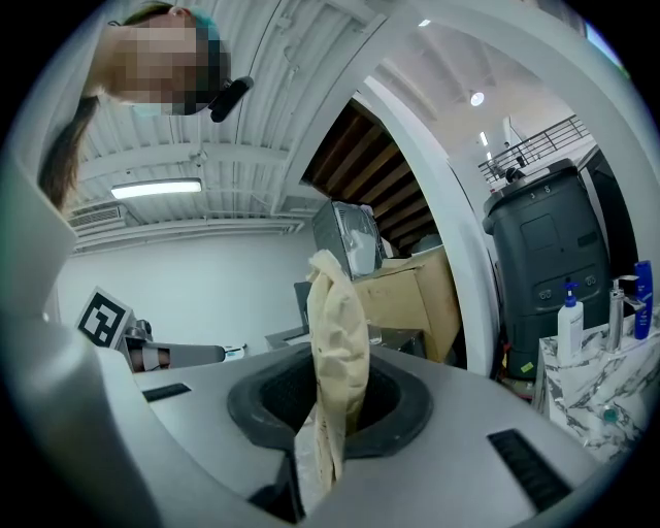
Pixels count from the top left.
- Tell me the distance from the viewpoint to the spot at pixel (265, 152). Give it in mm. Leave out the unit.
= 1561
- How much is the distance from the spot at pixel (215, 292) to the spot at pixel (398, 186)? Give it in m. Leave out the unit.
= 3.316
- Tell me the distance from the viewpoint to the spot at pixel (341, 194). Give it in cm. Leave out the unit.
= 232.0
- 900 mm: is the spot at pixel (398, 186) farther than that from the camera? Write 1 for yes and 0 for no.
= 1
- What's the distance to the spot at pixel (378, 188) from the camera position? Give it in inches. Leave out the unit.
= 78.3
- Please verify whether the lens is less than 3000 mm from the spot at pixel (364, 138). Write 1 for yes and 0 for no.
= 1
